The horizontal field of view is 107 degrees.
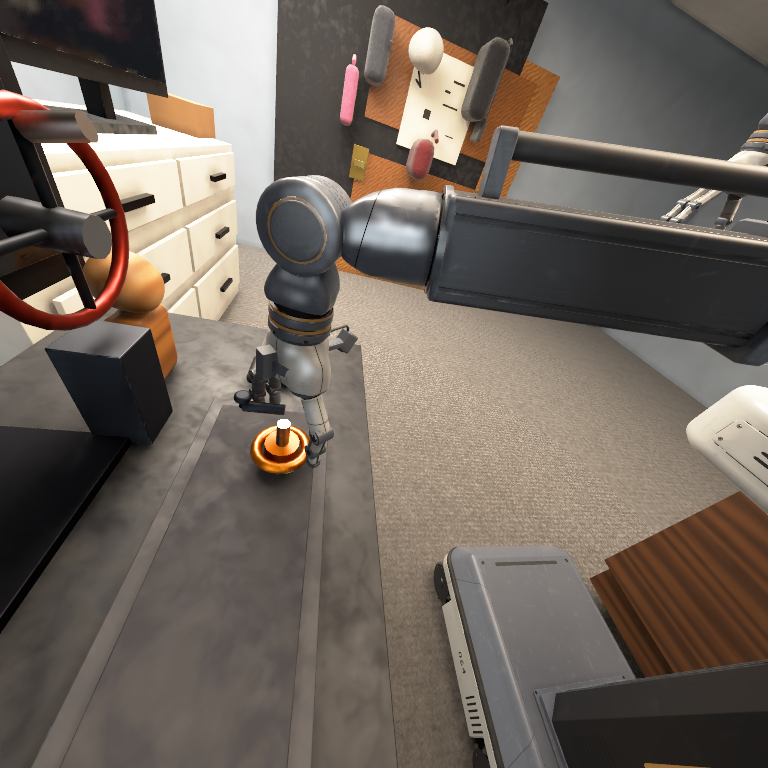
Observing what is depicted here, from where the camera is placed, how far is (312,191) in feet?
0.610

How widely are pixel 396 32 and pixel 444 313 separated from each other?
2221 mm

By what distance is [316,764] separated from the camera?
248 mm

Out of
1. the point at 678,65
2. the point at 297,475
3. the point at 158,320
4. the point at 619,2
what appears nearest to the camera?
the point at 297,475

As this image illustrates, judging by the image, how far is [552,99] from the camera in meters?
2.632

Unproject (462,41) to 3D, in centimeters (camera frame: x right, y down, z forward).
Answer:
(62.2, -271.6, 225.3)

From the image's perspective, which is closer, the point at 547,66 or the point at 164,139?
the point at 164,139

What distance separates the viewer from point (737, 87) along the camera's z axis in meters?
2.721

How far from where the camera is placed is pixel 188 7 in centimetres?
208.6

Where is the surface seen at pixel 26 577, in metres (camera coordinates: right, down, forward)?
(-0.347, 0.188, 0.276)

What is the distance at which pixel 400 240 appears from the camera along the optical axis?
0.647 feet

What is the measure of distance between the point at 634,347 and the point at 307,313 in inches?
200.45

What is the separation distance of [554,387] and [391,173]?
2.522 m

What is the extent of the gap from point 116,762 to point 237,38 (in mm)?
3689

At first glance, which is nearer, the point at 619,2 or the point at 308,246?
the point at 308,246

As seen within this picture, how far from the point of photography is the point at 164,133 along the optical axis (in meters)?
1.358

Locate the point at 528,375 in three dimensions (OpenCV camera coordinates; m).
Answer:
(1.302, -0.077, 2.561)

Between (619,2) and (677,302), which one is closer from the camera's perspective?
(677,302)

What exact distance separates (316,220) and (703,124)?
4.934 m

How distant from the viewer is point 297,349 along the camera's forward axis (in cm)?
26.7

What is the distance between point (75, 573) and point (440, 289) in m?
0.462

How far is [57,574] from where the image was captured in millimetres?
294

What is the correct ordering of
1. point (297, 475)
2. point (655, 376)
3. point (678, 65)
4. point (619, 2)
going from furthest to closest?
point (655, 376), point (678, 65), point (619, 2), point (297, 475)
